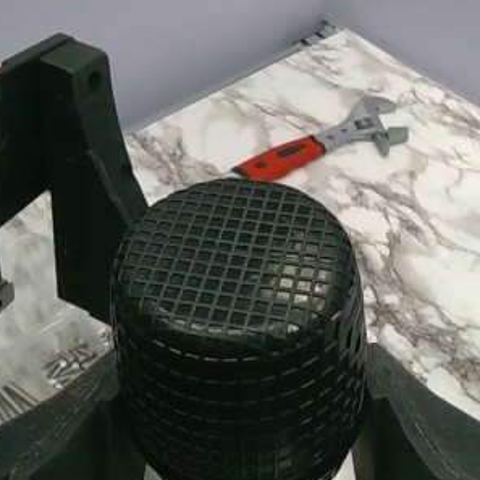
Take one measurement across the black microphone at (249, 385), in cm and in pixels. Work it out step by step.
Physical span ≈ 4.0 cm
Edge pixels: (121, 397), (362, 375)
Apparent span = sqrt((362 - 121)^2 + (397 - 375)^2) = 242 px
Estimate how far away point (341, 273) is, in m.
0.094
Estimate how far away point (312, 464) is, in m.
0.105
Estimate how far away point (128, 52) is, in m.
0.709
